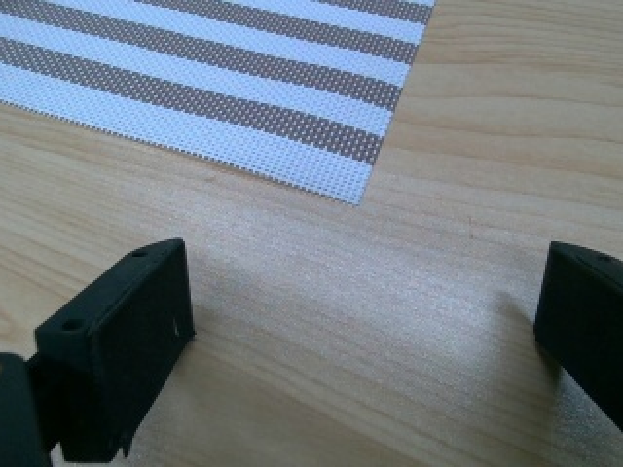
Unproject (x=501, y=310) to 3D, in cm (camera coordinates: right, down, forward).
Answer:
(4.7, 1.9, 10.2)

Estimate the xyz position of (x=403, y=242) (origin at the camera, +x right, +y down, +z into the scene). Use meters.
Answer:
(0.025, 0.002, 0.112)

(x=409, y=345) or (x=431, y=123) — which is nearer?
(x=409, y=345)

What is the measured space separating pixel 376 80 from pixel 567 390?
105 mm

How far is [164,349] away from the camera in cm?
7.8

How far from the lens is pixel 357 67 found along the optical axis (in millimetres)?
143

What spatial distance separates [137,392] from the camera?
6.9 cm

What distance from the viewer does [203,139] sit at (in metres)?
0.130

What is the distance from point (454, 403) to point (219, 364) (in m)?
0.054

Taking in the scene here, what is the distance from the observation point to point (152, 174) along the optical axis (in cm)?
12.5

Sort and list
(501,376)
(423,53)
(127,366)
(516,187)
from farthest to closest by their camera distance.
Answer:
(423,53) > (516,187) > (501,376) > (127,366)

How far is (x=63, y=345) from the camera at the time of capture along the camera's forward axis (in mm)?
58

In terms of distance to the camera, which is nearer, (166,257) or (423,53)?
(166,257)

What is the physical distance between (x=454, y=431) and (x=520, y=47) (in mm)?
130

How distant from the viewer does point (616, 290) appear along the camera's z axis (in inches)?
2.64

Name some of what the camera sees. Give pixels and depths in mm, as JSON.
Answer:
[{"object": "bare wooden table", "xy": [460, 283], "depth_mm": 106}]

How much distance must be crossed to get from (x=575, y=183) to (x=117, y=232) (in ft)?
0.425

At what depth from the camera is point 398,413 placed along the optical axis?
0.092m
